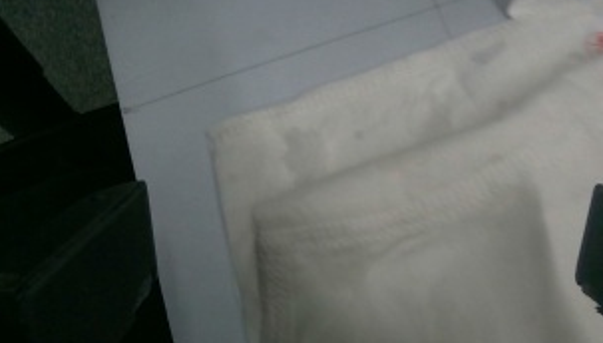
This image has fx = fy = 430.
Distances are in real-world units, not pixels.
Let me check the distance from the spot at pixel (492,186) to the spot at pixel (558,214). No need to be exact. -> roughly 0.02 m
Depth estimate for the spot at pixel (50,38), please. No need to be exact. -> roughly 0.91 m
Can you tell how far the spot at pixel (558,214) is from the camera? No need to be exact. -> roughly 0.12 m
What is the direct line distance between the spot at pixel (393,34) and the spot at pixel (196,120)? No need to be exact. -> roughly 0.07 m
